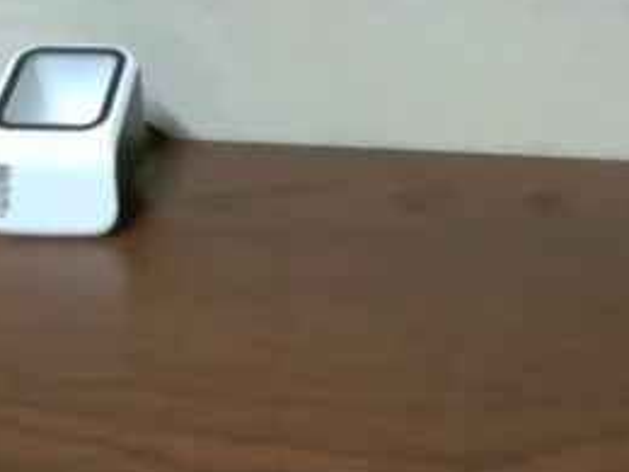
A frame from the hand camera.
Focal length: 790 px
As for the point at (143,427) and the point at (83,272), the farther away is the point at (83,272).
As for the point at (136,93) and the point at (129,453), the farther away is the point at (136,93).
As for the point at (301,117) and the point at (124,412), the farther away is the point at (301,117).
